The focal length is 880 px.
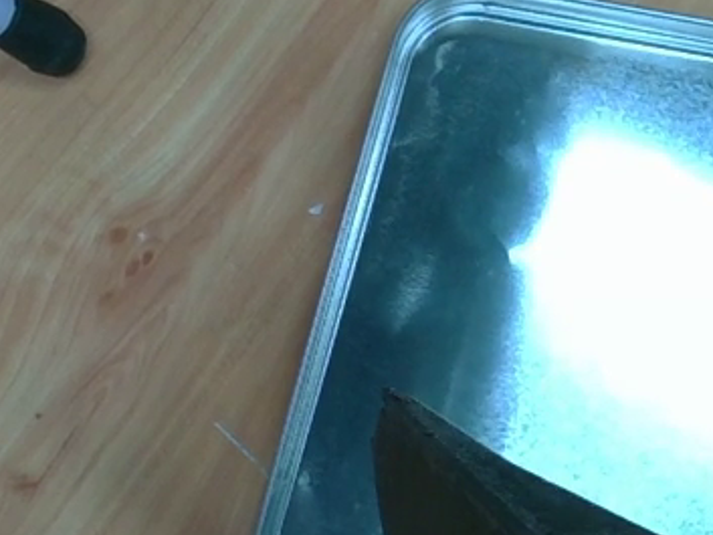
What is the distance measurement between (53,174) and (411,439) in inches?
6.65

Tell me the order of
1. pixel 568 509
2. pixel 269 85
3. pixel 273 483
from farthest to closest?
pixel 269 85 > pixel 273 483 > pixel 568 509

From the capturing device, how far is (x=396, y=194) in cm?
24.9

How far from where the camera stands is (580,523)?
0.096 m

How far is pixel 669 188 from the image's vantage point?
0.814 ft

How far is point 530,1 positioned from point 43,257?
6.11 inches

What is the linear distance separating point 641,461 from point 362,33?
0.138 metres

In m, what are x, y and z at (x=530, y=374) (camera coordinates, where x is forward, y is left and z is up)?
(0.242, -0.044, -0.028)

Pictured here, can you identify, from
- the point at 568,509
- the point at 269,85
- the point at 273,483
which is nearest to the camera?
the point at 568,509

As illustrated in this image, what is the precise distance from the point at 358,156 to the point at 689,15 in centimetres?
9.2

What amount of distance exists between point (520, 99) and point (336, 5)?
0.193 ft

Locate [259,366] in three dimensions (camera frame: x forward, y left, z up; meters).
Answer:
(0.245, 0.028, -0.028)

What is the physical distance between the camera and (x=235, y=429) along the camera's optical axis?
243 mm

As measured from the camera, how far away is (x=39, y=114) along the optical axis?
10.15 inches

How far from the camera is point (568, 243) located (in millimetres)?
246

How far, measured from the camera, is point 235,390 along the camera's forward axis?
0.244 metres

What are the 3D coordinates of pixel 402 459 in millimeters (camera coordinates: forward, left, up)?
(132, -6, -28)

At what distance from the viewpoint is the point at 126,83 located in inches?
10.17

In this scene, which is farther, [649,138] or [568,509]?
[649,138]

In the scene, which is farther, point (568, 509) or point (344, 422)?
point (344, 422)

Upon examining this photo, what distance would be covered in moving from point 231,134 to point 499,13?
80 mm

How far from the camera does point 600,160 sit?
0.249 metres
